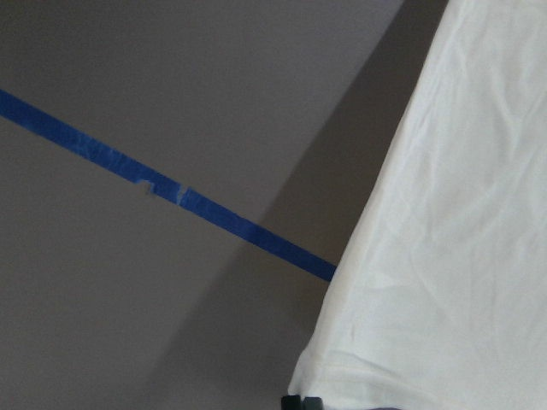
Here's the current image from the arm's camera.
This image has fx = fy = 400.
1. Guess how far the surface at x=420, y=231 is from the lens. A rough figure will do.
22 cm
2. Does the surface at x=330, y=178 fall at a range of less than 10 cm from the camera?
nope
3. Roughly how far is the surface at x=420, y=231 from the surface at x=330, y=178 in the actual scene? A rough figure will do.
6 cm
